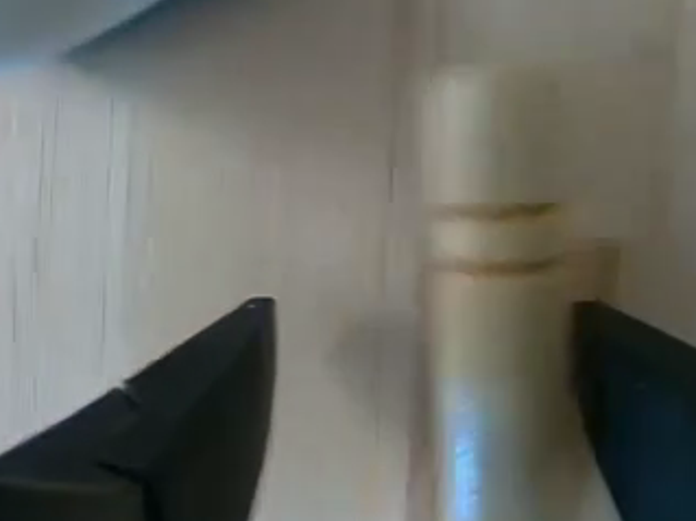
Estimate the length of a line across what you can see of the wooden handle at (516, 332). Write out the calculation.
Physical size ≈ 2.0 cm
Endpoints: (430, 338), (565, 330)
Apparent size = √((565 - 430)² + (338 - 330)²) = 135 px
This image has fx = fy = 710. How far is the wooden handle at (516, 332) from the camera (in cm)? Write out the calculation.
Distance from the camera = focal length × physical size / apparent size = 710 × 2.0 / 135 = 10.5 cm
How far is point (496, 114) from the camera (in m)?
0.10
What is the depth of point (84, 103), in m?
0.12
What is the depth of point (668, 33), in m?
0.11
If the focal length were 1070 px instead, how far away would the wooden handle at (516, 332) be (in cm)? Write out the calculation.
Distance from the camera = focal length × physical size / apparent size = 1070 × 2.0 / 135 = 15.9 cm
